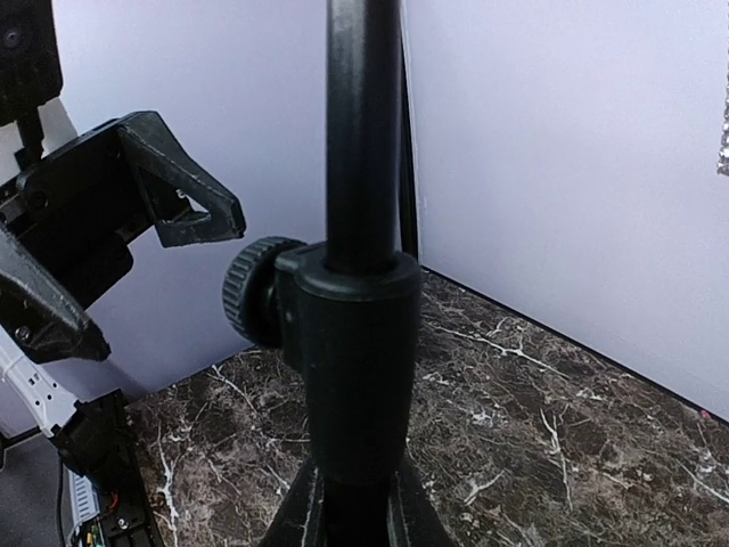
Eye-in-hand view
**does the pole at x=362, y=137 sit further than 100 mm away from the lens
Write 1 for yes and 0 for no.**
0

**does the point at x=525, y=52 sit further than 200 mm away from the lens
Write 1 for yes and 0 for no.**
1

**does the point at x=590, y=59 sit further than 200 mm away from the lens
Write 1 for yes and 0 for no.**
1

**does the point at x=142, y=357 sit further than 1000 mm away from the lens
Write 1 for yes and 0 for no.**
0

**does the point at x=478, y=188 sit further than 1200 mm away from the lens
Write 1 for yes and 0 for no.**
0

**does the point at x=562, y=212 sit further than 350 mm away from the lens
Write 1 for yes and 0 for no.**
1

